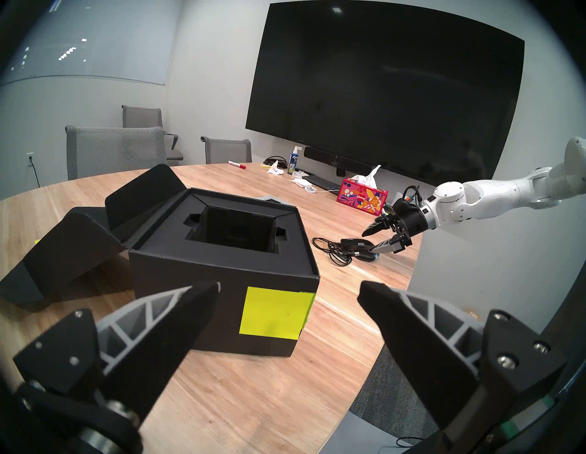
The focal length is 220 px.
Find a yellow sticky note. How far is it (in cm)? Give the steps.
Pixel: (272, 310)
Opposite edges: (243, 309), (307, 316)
Size in pixels = √((307 - 243)² + (316 - 309)²) = 64 px
Actual size ≈ 7.9 cm
Distance from the camera = focal length × actual size / size in pixels = 220 × 7.9 / 64 = 27.2 cm
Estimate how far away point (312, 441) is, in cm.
21.5
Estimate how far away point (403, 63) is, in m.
1.070
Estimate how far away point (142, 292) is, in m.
0.234
